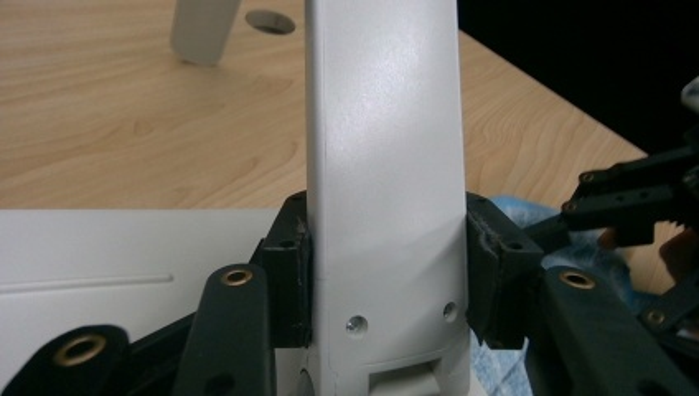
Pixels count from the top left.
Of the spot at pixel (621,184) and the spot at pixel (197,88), the spot at pixel (197,88) is lower.
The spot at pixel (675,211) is 8 centimeters above the table.
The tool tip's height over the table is 9 centimeters.
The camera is 18 centimeters above the table.
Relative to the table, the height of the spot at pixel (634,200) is 8 centimeters.
